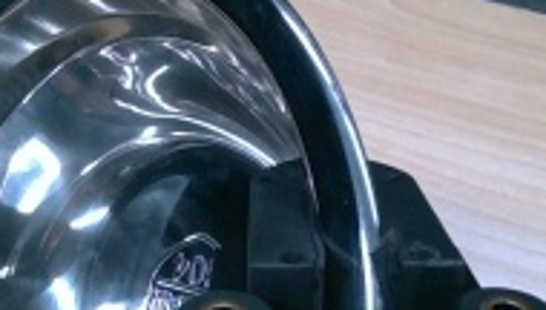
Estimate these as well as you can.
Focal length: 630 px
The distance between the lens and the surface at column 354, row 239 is 8.0 cm.
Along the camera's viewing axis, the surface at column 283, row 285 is 7.6 cm out.
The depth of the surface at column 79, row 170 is 16.3 cm.
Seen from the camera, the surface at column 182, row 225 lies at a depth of 15.3 cm.
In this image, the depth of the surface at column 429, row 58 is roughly 30.6 cm.
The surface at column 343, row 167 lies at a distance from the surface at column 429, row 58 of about 23.8 cm.
